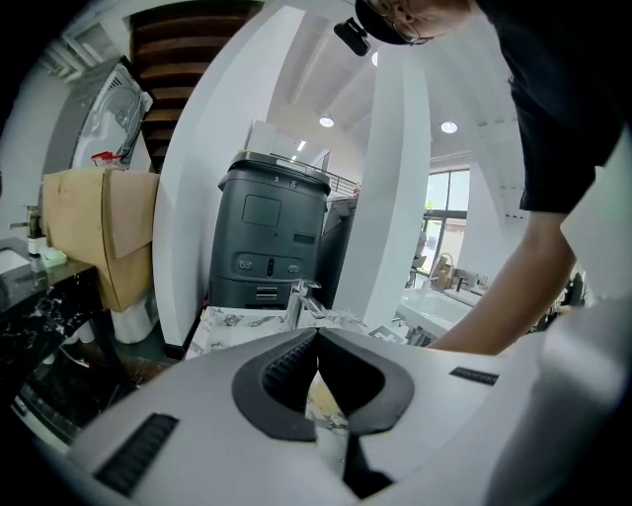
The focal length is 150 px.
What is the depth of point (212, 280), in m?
0.637
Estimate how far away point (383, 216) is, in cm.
53.3
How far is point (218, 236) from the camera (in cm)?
61.3
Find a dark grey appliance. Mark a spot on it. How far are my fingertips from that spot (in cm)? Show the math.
Where the fingertips would meet: pixel (326, 323), depth ≈ 11.0 cm
Dark grey appliance: pixel (273, 206), depth ≈ 63.1 cm
Ahead = object depth - fingertip depth = 63.1 - 11.0 = 52.1 cm
Right of the fingertips ≈ -19.8 cm
Down from the fingertips ≈ -27.0 cm
Total distance = √(ahead² + right² + down²) = √(52.1² + (-19.8)² + (-27.0)²) = 61.9 cm
